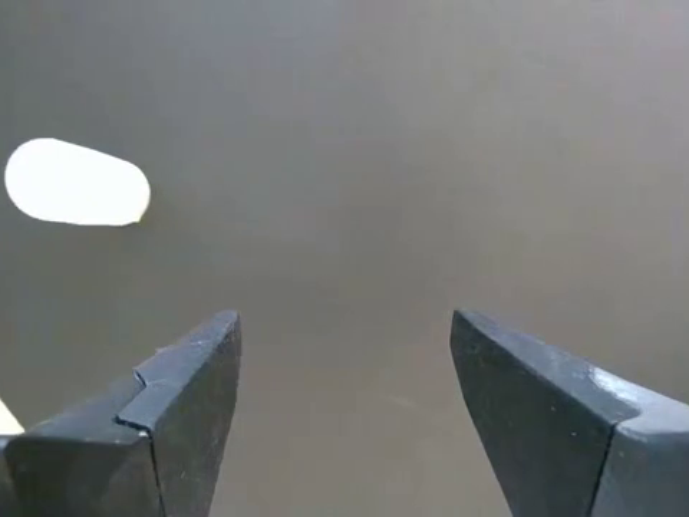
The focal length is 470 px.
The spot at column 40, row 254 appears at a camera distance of 23.4 cm.
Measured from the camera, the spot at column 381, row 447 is 23.8 cm away.
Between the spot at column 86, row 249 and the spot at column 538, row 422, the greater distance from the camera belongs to the spot at column 86, row 249.
